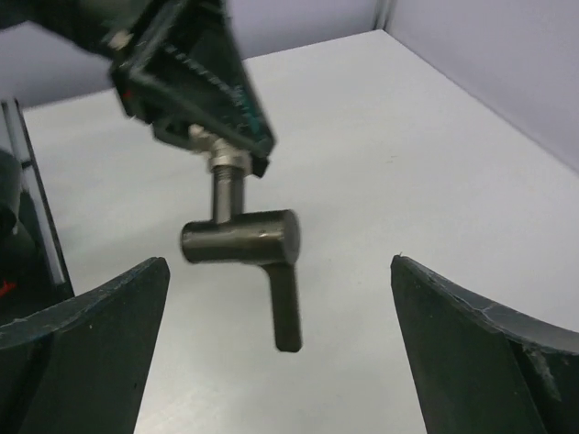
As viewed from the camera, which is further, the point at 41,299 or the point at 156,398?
the point at 41,299

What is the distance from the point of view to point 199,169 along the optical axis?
1.790 ft

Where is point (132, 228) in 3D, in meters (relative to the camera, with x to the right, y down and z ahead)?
(-0.189, 0.014, 0.474)

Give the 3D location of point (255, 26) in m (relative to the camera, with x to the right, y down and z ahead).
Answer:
(-0.064, -0.356, 0.739)

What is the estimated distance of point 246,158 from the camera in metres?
0.231

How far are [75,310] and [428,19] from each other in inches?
32.62

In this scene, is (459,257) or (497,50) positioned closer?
(459,257)

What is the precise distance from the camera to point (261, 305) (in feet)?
1.395

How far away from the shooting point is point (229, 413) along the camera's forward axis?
0.356 metres

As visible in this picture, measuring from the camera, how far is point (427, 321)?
0.372 ft

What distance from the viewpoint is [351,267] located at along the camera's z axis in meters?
0.465

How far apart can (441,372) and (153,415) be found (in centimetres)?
32.5

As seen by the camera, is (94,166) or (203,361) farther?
(94,166)

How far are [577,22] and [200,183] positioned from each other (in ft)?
1.848

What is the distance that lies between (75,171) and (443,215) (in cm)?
49.4

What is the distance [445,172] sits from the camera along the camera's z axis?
58.0 cm

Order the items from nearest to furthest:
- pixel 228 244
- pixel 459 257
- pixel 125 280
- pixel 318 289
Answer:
pixel 125 280 → pixel 228 244 → pixel 318 289 → pixel 459 257

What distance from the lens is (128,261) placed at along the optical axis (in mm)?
445

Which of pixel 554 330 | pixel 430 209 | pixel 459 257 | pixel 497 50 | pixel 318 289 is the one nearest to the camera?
pixel 554 330

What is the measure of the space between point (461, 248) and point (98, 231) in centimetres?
44.2

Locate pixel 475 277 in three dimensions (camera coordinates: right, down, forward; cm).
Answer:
(21.9, 7.1, 46.8)

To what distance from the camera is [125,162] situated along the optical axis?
0.542 meters

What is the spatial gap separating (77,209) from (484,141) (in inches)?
23.59
